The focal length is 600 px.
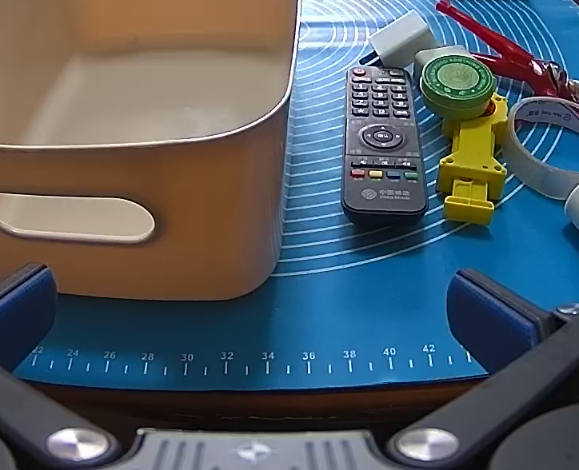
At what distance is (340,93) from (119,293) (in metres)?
0.228

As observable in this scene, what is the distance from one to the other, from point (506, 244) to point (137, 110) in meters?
0.269

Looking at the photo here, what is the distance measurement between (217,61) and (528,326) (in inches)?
15.69

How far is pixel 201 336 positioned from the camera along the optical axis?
0.955 ft

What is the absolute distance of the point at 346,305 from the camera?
0.994ft

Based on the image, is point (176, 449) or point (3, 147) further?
point (3, 147)

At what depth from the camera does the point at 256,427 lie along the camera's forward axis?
0.891ft

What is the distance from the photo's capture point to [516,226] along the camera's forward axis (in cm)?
33.6

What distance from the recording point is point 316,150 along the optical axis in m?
0.387

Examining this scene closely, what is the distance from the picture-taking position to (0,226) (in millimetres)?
256

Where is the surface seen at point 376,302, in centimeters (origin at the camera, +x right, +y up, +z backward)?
(4.4, -3.5, -30.4)

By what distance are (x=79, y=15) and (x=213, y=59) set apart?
12.0 centimetres

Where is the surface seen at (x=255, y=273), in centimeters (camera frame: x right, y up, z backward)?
(-1.6, -1.9, -29.1)

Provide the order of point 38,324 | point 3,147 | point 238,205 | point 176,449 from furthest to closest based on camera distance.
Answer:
point 238,205
point 3,147
point 38,324
point 176,449

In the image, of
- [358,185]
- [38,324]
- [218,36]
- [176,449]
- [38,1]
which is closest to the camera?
[176,449]

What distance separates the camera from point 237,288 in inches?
11.51

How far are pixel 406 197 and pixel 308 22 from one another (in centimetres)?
25.4

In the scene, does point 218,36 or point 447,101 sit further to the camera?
point 218,36

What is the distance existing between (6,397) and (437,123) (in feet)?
1.224

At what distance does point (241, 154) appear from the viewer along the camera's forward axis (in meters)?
0.223

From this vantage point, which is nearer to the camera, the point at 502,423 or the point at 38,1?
the point at 502,423

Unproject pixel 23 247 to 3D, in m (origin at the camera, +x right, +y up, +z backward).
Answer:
(-0.127, -0.009, -0.268)

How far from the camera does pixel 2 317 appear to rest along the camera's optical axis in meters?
0.114
